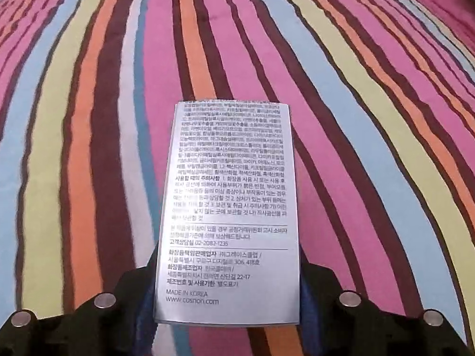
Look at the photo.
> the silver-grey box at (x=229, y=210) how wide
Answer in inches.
Roughly 1.7 in
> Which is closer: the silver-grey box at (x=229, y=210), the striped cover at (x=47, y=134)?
The silver-grey box
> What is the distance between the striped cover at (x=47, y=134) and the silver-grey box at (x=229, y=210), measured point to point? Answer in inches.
Roughly 7.2 in
